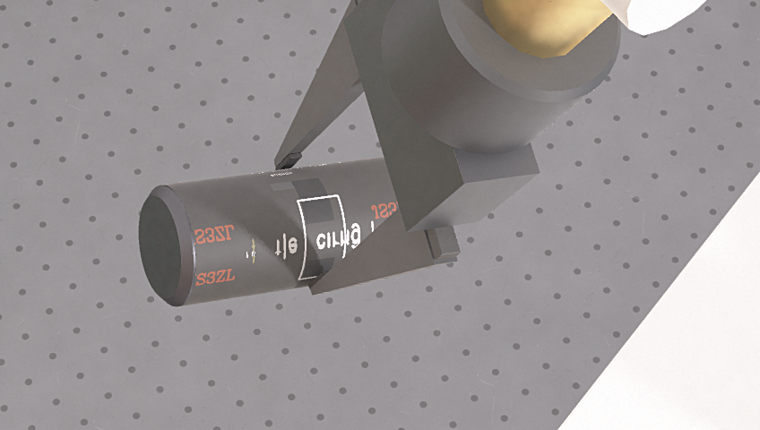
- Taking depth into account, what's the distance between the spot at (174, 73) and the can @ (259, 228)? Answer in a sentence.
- The direct distance between the spot at (174, 73) and the can @ (259, 228) works out to 1.33 meters.
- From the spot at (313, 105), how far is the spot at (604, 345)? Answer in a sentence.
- The Euclidean distance from the spot at (313, 105) to the spot at (604, 345) measures 1.20 meters.
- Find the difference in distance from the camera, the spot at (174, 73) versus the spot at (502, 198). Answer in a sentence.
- The additional distance from the camera to the spot at (174, 73), beyond the spot at (502, 198), is 1.41 meters.
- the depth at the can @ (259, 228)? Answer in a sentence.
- Measured from the camera, the can @ (259, 228) is 0.95 meters away.
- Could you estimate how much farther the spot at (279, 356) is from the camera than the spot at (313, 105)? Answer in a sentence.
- Along the optical axis, the spot at (279, 356) lies beyond the spot at (313, 105) by 1.15 meters.
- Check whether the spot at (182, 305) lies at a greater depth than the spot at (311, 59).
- No.
